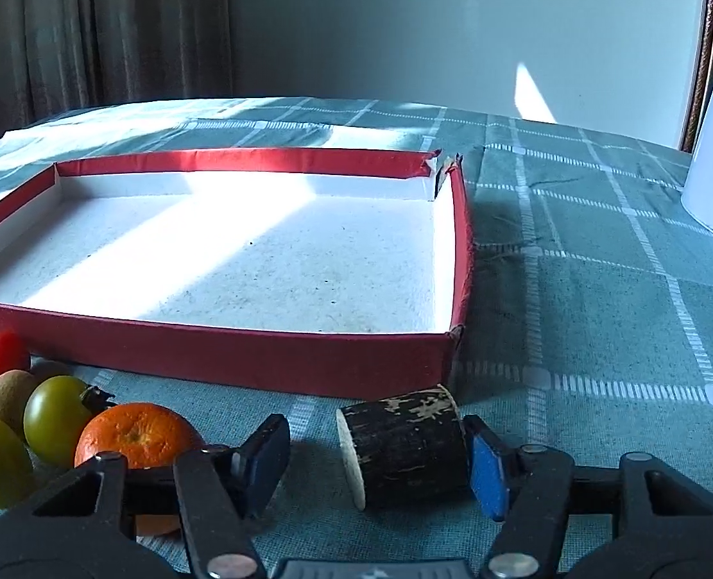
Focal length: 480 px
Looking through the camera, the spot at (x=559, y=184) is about 14.6 inches away.
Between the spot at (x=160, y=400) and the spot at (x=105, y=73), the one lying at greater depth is the spot at (x=105, y=73).
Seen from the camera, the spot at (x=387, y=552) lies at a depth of 5.0 inches.
